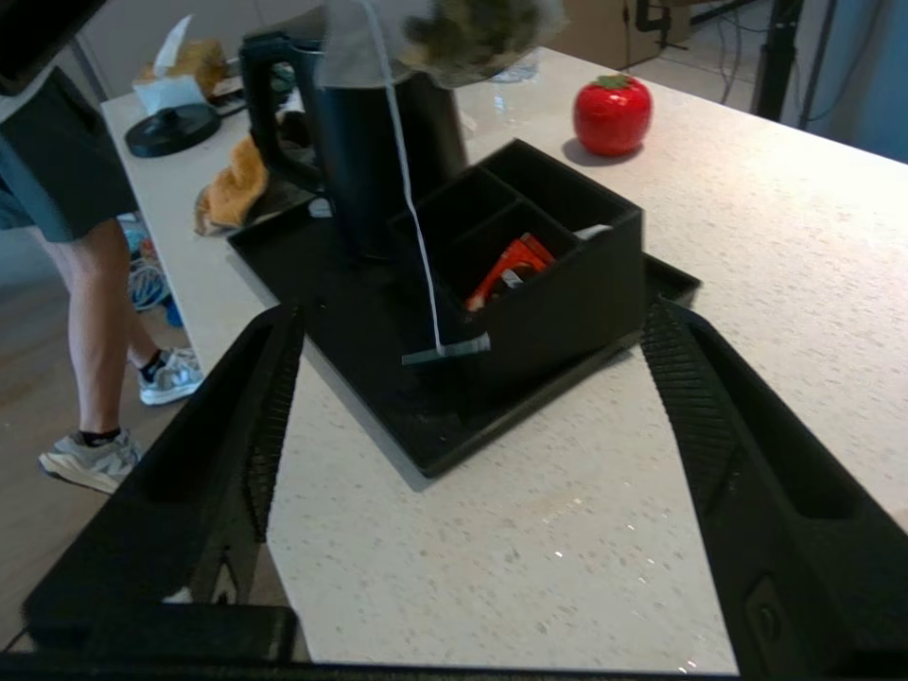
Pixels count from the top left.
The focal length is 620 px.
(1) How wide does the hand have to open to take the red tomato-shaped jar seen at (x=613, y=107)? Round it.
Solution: about 7cm
